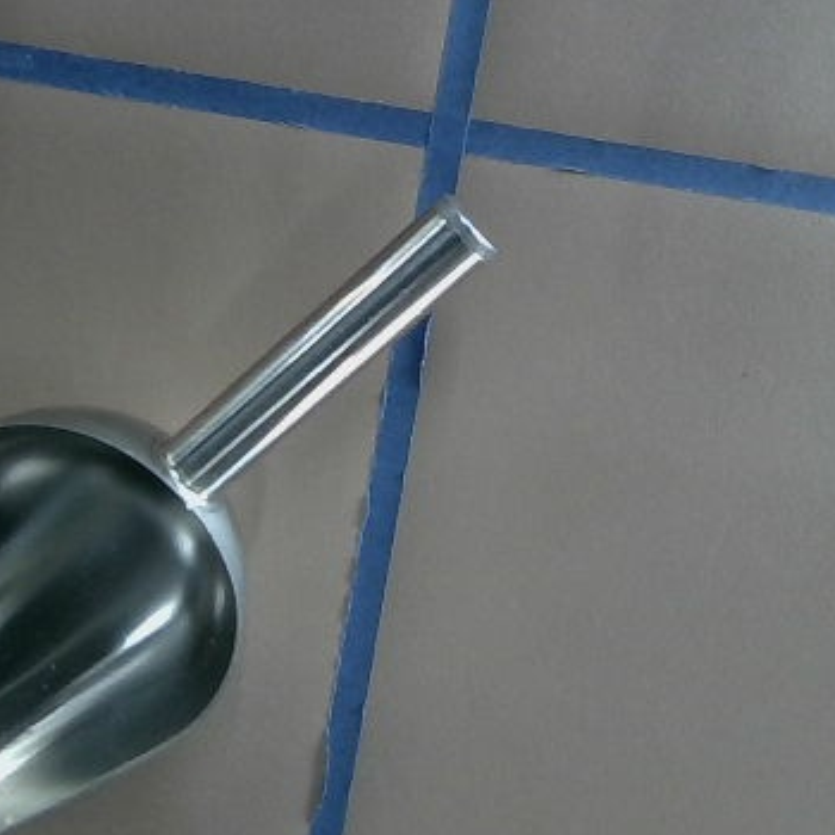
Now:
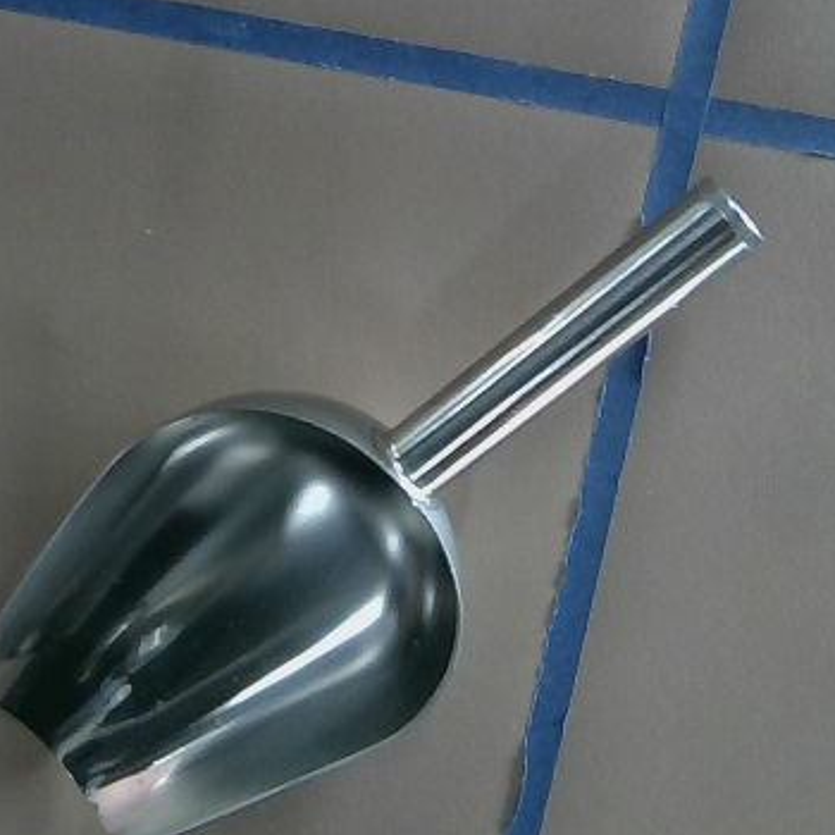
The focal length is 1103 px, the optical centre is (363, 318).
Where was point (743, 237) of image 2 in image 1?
[474, 249]
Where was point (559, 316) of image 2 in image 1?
[316, 326]
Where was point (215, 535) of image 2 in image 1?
[12, 546]
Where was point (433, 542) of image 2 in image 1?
[211, 543]
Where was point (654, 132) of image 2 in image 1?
[421, 152]
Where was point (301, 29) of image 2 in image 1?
[85, 60]
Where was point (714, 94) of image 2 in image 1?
[473, 116]
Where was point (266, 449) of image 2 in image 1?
[54, 462]
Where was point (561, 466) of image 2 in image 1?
[349, 467]
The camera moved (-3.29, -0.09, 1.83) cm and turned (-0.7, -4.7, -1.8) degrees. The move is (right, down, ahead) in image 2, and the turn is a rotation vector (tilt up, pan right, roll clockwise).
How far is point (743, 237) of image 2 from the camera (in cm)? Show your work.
Same point in image 1: (474, 249)
Lens distortion: small
With the camera's turn undone = (474, 249) rotated by (0.7, 4.7, 1.8) degrees = (569, 240)
Parallax in x = 569 - 743 = -174 px
Pixels from centre = 569 - 363 = 206 px
Depth = (focal length * move right - pixels from centre * move ahead) / parallax = (1103 * (-3.29) - 206 * 1.83) / (-174) = (-3628.87 - 376.98) / (-174) = -4005.85 / (-174) = 23.0 cm
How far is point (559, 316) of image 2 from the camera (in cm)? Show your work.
Same point in image 1: (316, 326)
Lens distortion: small
With the camera's turn undone = (316, 326) rotated by (0.7, 4.7, 1.8) degrees = (407, 312)
Parallax in x = 407 - 559 = -152 px
Pixels from centre = 407 - 363 = 44 px
Depth = (focal length * move right - pixels from centre * move ahead) / parallax = (1103 * (-3.29) - 44 * 1.83) / (-152) = (-3628.87 - 80.52) / (-152) = -3709.39 / (-152) = 24.4 cm
